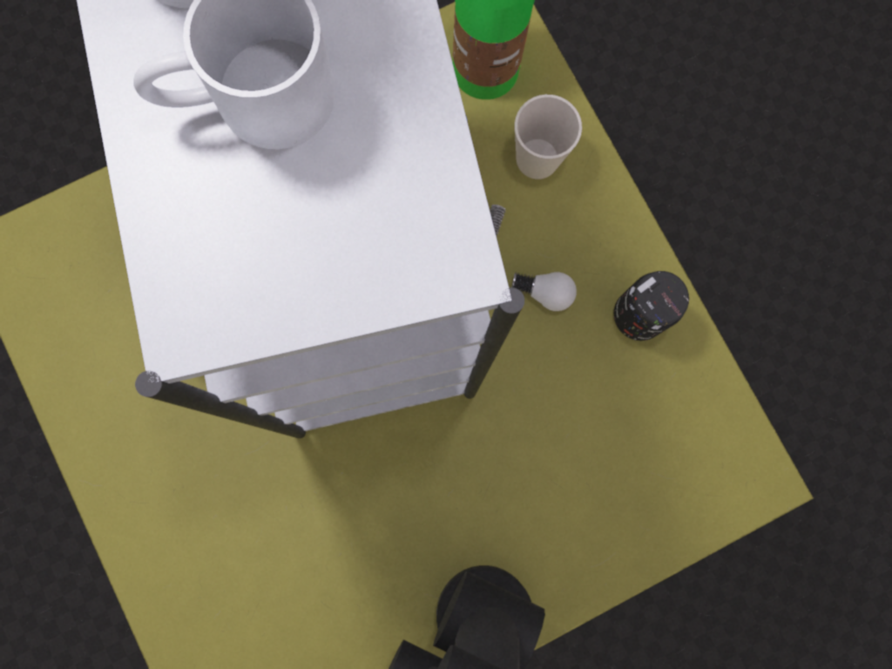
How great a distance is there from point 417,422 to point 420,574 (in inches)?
7.17

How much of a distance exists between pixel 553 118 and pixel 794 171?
3.201ft

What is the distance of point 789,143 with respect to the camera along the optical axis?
6.172ft

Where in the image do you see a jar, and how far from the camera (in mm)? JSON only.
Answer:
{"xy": [651, 306], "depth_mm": 1011}

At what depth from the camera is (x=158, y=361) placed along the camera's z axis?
1.691ft

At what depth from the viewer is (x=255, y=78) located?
0.54 m

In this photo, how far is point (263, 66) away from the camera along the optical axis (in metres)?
0.54

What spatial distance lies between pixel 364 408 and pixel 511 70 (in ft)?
1.49

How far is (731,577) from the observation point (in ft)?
5.72

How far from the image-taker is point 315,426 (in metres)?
1.08

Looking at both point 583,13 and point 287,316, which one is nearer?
point 287,316

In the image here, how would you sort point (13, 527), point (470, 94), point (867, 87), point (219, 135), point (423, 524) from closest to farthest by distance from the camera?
point (219, 135)
point (423, 524)
point (470, 94)
point (13, 527)
point (867, 87)

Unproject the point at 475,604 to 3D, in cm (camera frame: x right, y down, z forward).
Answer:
(3.1, 28.4, 94.2)

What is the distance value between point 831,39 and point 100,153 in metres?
1.56

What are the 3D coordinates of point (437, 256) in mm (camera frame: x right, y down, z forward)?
(-5, -46, 527)

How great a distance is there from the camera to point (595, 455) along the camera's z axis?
1100mm

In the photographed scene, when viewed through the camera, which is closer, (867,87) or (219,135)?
(219,135)

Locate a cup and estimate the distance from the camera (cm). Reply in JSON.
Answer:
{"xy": [545, 134], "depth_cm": 114.3}

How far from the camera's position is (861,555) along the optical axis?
68.99 inches
